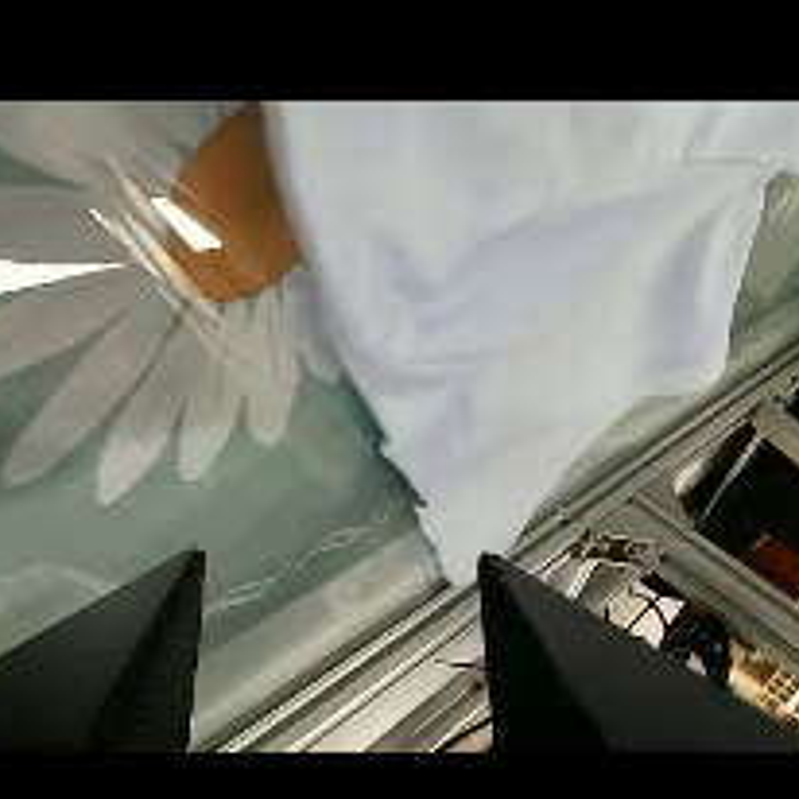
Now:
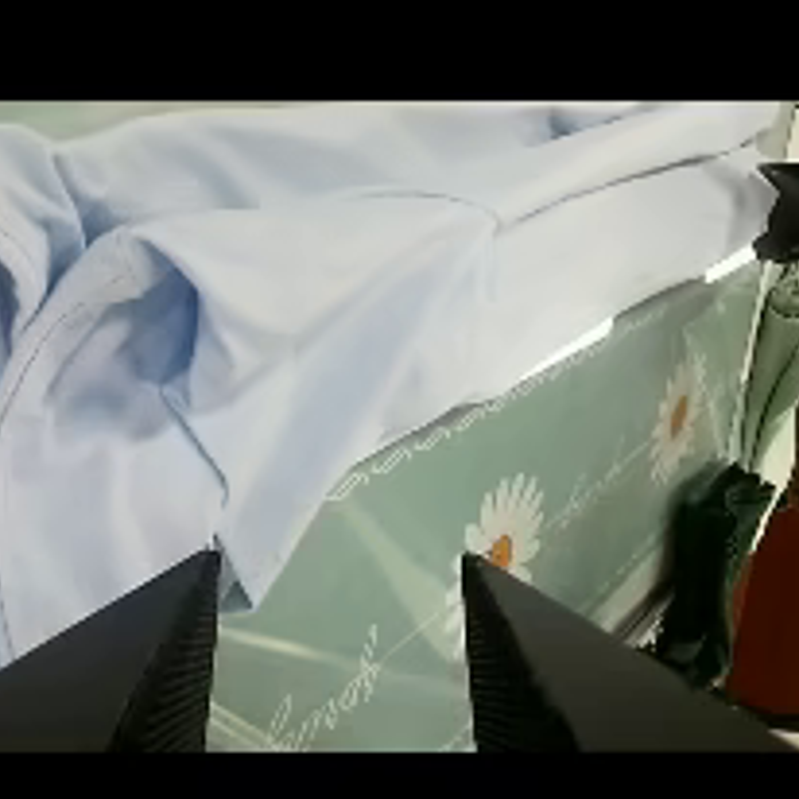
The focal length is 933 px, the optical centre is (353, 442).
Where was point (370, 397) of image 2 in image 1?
out of view
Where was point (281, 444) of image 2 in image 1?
out of view
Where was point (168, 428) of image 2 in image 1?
out of view
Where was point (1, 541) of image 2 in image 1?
out of view
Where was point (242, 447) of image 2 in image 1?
out of view
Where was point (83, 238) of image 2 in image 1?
out of view
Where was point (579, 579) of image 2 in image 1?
out of view
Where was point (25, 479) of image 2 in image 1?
out of view
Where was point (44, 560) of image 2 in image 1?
out of view
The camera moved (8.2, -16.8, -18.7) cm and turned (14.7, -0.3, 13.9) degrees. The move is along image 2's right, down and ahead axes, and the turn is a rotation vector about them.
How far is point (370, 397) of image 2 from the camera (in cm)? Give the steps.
In image 1: out of view, so can't triangulate
Estimated depth ~ 41.2 cm
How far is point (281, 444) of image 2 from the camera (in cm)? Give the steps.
In image 1: out of view, so can't triangulate
Estimated depth ~ 37.0 cm
